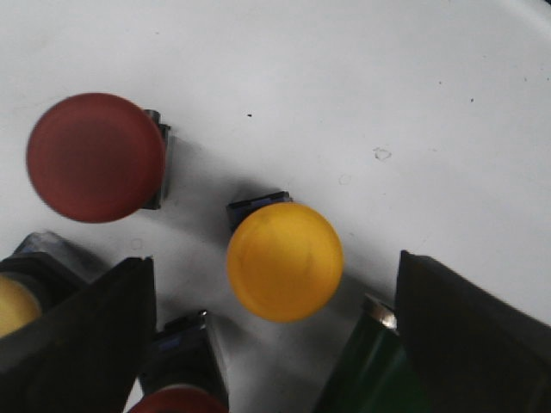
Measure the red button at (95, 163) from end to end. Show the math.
Actual size ≈ 3.8 cm
Edge pixels: (95, 93), (95, 222)
Size in pixels = 222 - 93 = 129 px
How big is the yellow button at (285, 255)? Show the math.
Actual size ≈ 3.8 cm
Edge pixels: (285, 203), (285, 321)
Size in pixels = 321 - 203 = 118 px
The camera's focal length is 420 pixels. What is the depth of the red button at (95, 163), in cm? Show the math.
Distance = focal length · actual size / size in pixels = 420 · 3.8 / 129 = 12.4 cm
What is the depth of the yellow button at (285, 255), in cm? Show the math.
Distance = focal length · actual size / size in pixels = 420 · 3.8 / 118 = 13.5 cm
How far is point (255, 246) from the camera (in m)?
0.14
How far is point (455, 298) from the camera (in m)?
0.09
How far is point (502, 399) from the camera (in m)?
0.07
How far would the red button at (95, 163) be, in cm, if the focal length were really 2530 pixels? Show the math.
Distance = focal length · actual size / size in pixels = 2530 · 3.8 / 129 = 74.5 cm
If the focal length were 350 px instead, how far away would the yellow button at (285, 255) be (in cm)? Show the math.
Distance = focal length · actual size / size in pixels = 350 · 3.8 / 118 = 11.3 cm
